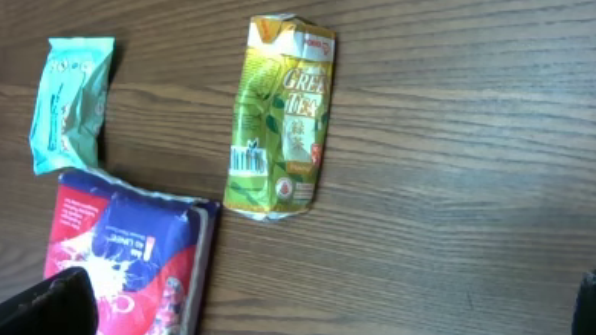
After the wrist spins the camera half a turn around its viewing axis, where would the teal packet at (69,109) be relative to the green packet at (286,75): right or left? right
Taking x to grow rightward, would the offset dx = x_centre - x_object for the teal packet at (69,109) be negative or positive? positive
